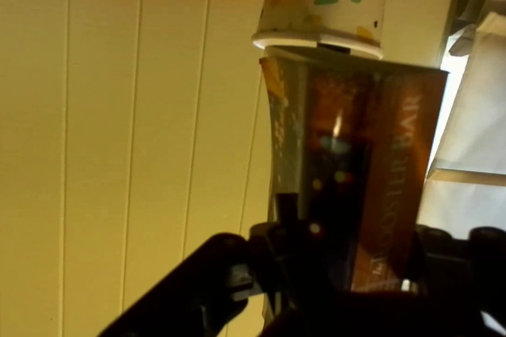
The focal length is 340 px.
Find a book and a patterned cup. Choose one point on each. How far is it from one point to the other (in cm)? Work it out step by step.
Book: at (356, 158), depth: about 11.3 cm
Patterned cup: at (322, 20), depth: about 19.2 cm
Gap in the image plane: about 8.0 cm
Depth gap = 19.2 - 11.3 = 7.9 cm
Straight-line distance = sqrt(gap in the image plane^2 + depth gap^2) = sqrt(8.0^2 + 7.9^2) = 11.2 cm
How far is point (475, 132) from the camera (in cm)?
51.6
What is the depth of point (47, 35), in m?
0.416
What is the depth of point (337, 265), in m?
0.126
